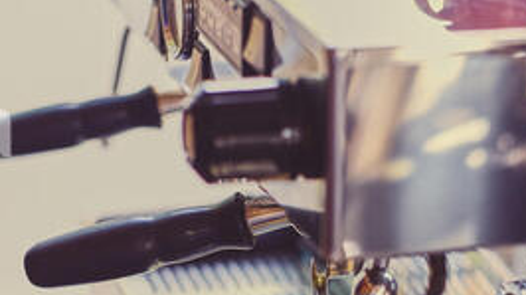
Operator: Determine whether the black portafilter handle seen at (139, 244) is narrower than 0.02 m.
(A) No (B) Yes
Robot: A
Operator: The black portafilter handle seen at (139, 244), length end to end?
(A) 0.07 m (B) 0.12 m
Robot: B
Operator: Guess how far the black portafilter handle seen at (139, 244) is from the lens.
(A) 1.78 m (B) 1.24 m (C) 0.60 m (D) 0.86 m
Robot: B
